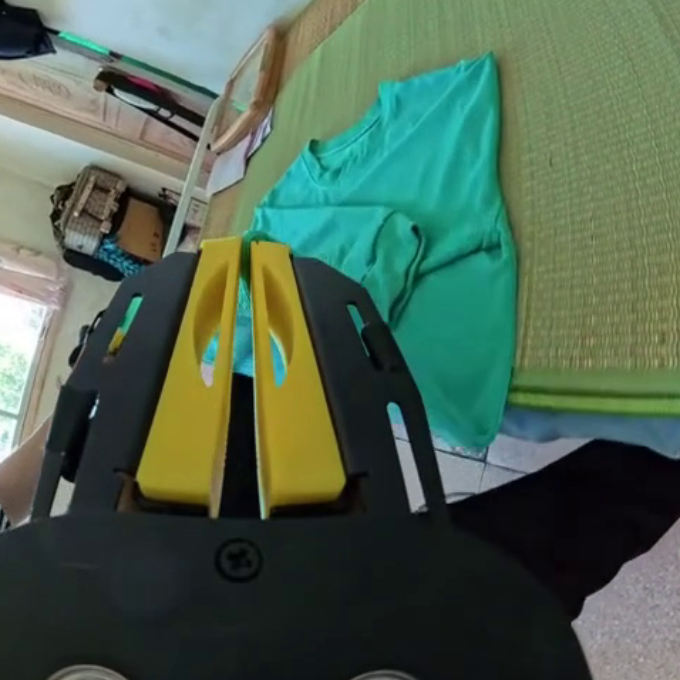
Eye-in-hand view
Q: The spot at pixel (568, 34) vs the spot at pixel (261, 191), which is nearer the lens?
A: It's the spot at pixel (568, 34).
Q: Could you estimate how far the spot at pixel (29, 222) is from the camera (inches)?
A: About 103.6 in from the camera.
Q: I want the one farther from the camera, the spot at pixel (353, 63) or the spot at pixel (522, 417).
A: the spot at pixel (353, 63)
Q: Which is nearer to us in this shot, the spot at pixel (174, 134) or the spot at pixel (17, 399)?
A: I'd say the spot at pixel (174, 134).
